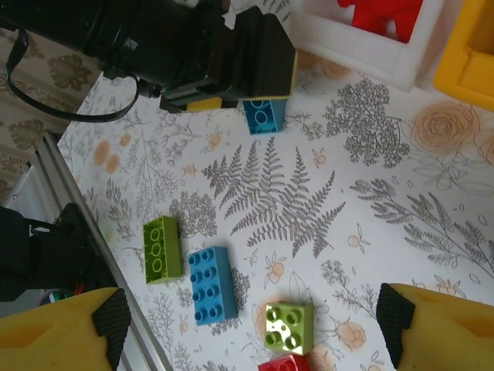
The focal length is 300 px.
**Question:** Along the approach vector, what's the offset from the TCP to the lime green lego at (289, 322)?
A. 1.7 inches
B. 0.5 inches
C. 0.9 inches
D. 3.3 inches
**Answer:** D.

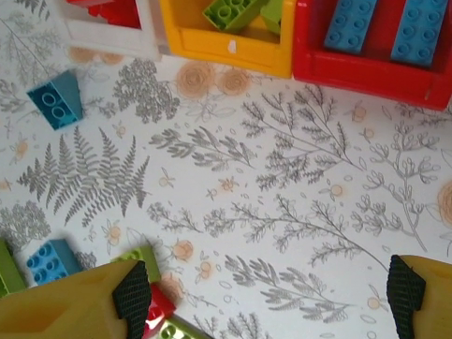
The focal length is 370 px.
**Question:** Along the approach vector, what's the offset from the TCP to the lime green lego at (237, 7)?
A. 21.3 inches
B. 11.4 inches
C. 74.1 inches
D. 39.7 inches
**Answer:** B.

